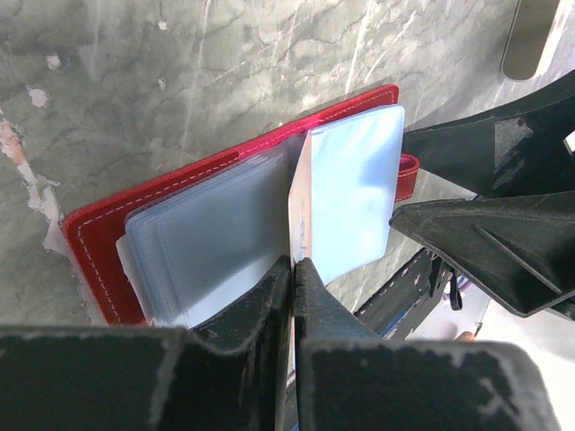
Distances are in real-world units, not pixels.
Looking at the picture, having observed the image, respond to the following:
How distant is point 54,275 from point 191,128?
58 millimetres

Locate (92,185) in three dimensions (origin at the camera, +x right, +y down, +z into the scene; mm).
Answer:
(-53, -8, 109)

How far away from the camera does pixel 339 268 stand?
205 mm

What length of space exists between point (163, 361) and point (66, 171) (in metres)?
0.087

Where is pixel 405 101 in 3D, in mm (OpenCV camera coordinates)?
(66, -64, 214)

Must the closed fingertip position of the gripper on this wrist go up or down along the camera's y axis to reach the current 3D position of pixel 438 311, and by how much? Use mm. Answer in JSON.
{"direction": "down", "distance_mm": 103}

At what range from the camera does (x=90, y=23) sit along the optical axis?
0.308 feet

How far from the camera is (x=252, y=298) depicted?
0.100 metres

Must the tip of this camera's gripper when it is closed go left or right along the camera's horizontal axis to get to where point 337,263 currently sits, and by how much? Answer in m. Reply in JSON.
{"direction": "right", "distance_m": 0.023}

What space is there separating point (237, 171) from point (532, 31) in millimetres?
267

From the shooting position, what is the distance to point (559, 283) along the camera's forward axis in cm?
16.2

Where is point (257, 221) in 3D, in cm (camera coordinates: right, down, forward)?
(-1.1, 0.2, 15.0)

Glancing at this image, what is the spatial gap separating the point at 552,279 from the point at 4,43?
0.204 meters

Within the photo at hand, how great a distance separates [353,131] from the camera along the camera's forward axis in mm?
168

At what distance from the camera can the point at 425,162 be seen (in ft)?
0.722

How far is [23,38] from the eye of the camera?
3.40 inches

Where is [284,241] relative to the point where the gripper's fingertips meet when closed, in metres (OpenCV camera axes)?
(-0.004, -0.007, 0.018)

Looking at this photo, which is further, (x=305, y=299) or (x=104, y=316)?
(x=104, y=316)

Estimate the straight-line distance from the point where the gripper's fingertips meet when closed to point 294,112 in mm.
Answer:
59

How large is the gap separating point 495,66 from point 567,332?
0.908m

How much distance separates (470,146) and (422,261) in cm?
16.3

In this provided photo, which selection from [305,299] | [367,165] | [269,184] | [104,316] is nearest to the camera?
[305,299]

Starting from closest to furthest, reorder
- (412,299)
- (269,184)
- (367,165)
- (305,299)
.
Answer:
(305,299), (269,184), (367,165), (412,299)

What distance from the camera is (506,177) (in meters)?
0.219

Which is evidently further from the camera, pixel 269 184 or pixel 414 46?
pixel 414 46

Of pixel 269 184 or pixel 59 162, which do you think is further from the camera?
pixel 269 184

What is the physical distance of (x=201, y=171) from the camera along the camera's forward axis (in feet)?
0.432
